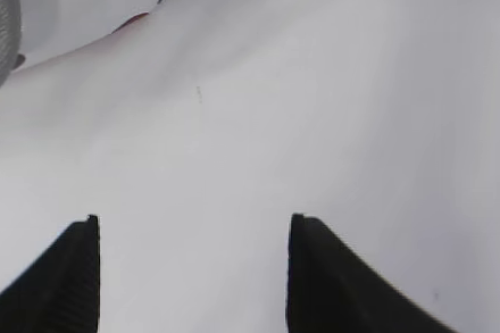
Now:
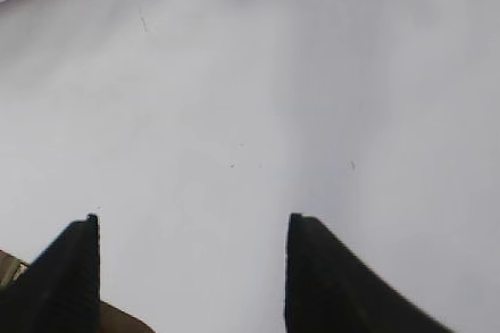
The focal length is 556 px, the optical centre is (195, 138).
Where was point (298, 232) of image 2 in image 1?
on the gripper
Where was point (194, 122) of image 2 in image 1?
[249, 221]
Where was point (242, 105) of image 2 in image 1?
[308, 205]
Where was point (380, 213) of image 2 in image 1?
out of view
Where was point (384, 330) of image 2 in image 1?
on the gripper
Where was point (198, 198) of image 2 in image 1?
[245, 314]
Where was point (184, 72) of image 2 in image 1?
[242, 157]
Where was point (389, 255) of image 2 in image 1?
out of view
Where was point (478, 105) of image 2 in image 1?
out of view
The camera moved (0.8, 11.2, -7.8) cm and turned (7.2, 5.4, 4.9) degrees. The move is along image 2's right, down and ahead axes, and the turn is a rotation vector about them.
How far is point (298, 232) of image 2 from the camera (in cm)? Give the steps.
In image 1: it moves with the camera, so can't triangulate
Depth: about 11.2 cm
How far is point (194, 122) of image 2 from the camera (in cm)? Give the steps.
In image 1: (249, 221)
Lens distortion: small
Corrected for the turn = (249, 221) rotated by (-7.2, -5.4, -4.9) degrees = (207, 291)
Parallax in y = 291 - 122 = 169 px
Pixels from centre = 291 - 138 = 153 px
Depth = (focal length * move down - pixels from centre * move ahead) / parallax = (556 * 11.2 - 153 * (-7.8)) / 169 = (6227.2 - (-1193.4)) / 169 = 7420.6 / 169 = 43.9 cm
